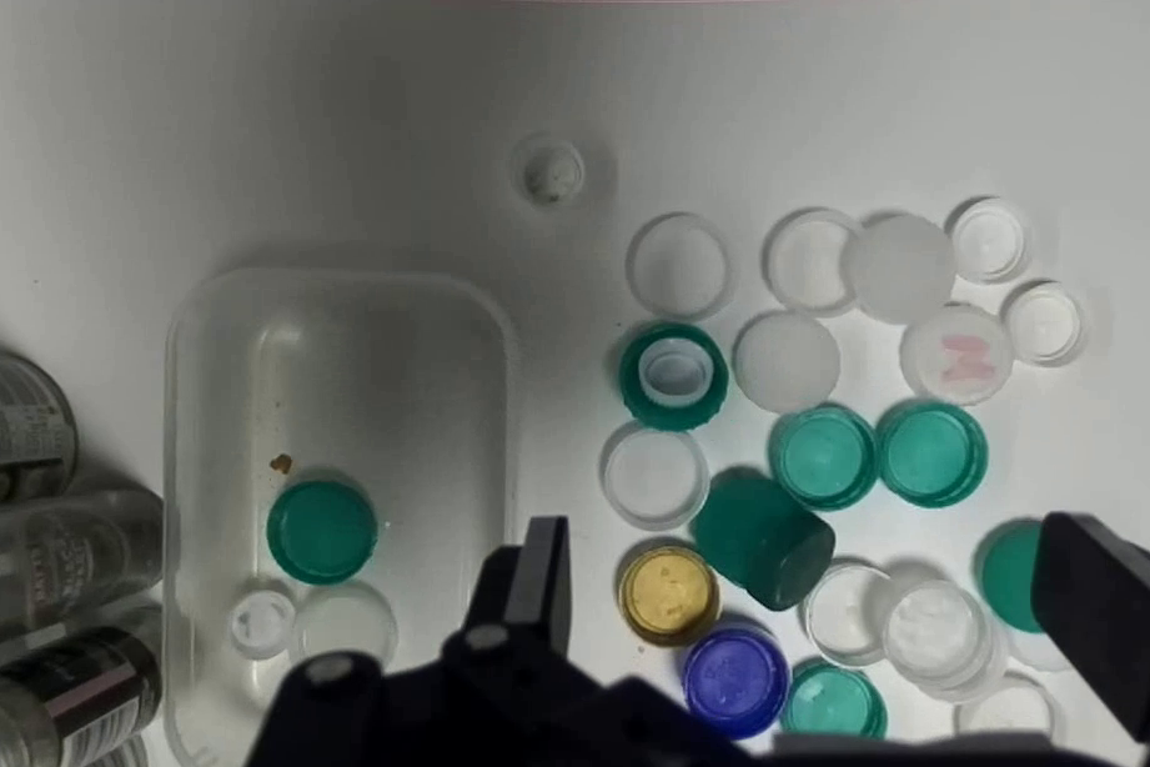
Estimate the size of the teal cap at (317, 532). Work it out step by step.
Real size: about 4.0 cm
Endpoints: (266, 532), (377, 532)
Size in the image = 377 - 266 = 111 px
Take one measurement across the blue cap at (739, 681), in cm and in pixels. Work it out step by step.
Real size: about 4.1 cm
Endpoints: (692, 650), (781, 708)
Size in the image = sqrt((781 - 692)^2 + (708 - 650)^2) = 106 px
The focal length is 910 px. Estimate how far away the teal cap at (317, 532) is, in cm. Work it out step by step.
Distance = focal length * real size / size in the image = 910 * 4.0 / 111 = 32.8 cm
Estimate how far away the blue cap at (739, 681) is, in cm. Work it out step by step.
Distance = focal length * real size / size in the image = 910 * 4.1 / 106 = 35.2 cm
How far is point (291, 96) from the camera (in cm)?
34.3
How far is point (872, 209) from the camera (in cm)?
34.5
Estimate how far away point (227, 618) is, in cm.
34.5
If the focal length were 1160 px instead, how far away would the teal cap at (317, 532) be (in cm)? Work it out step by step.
Distance = focal length * real size / size in the image = 1160 * 4.0 / 111 = 41.8 cm
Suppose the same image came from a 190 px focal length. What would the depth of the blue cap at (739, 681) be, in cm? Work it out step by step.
Distance = focal length * real size / size in the image = 190 * 4.1 / 106 = 7.3 cm
